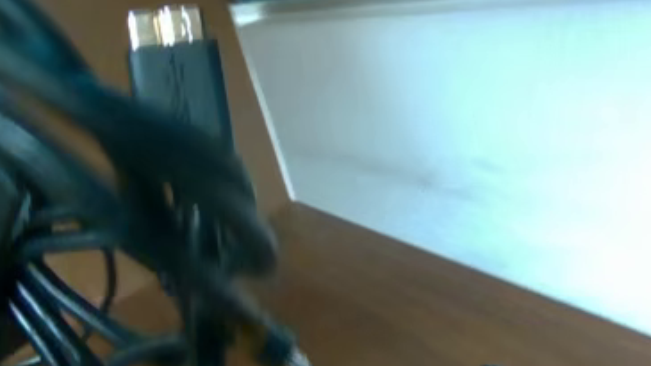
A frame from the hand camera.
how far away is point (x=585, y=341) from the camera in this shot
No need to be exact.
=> Around 66 cm.
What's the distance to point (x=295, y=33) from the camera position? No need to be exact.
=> Around 93 cm.
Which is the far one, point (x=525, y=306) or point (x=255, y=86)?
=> Point (x=255, y=86).
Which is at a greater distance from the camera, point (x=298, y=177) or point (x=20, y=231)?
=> Point (x=298, y=177).
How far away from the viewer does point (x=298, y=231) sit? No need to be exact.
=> Around 107 cm.
